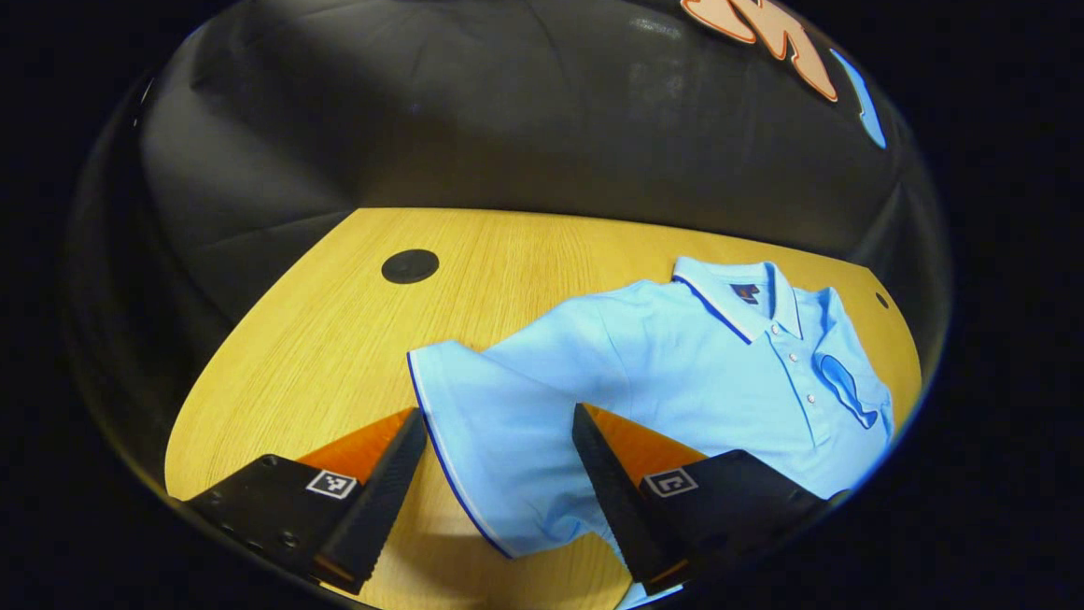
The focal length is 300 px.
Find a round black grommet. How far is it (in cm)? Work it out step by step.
Position in the image: (410, 266)
Edges: (381, 275), (438, 258)
Span in the image = √((438 − 381)² + (275 − 258)²) = 59 px
Physical span ≈ 5.1 cm
Distance from the camera = focal length × physical span ÷ span in the image = 300 × 5.1 ÷ 59 = 25.9 cm
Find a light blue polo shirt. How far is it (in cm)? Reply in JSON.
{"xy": [670, 363], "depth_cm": 16.2}
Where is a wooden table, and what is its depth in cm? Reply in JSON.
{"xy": [325, 335], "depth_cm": 17.3}
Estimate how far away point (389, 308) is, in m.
0.199
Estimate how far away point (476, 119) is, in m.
0.265
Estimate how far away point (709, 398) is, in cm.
13.7
